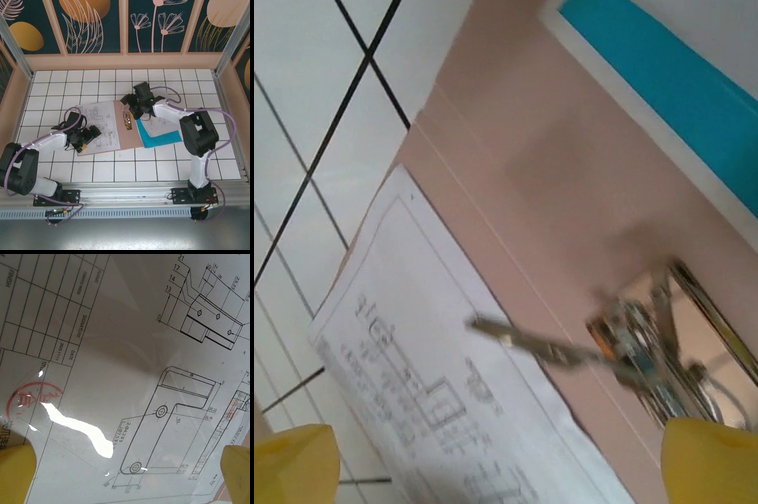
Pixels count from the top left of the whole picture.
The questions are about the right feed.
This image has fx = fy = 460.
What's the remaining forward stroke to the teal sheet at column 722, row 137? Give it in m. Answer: 0.048m
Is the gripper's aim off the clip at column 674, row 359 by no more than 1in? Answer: nope
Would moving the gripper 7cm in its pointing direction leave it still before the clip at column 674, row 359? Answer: nope
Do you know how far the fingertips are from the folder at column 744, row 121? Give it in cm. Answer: 9.4cm
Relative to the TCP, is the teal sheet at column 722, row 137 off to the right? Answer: yep
